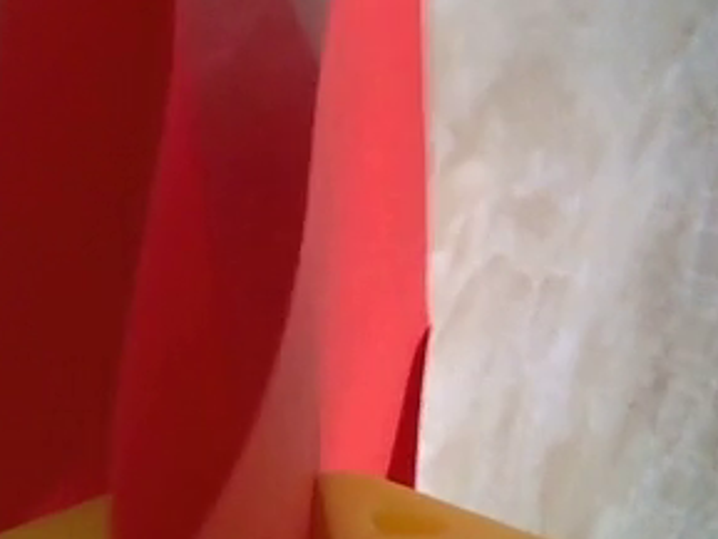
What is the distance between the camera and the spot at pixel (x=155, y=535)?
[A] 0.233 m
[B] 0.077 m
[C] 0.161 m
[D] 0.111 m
[B] 0.077 m

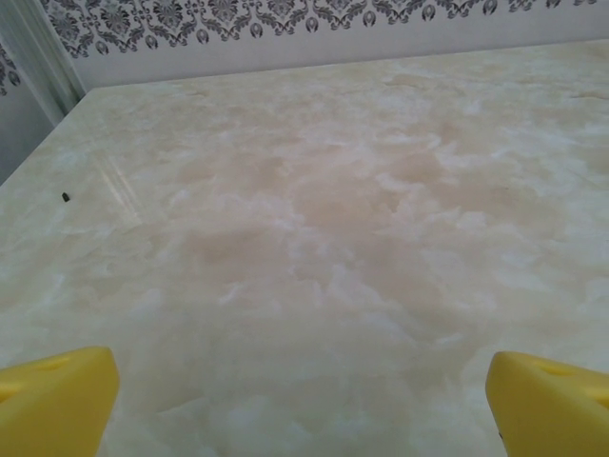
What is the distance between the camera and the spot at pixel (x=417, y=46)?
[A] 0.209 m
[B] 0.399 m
[B] 0.399 m

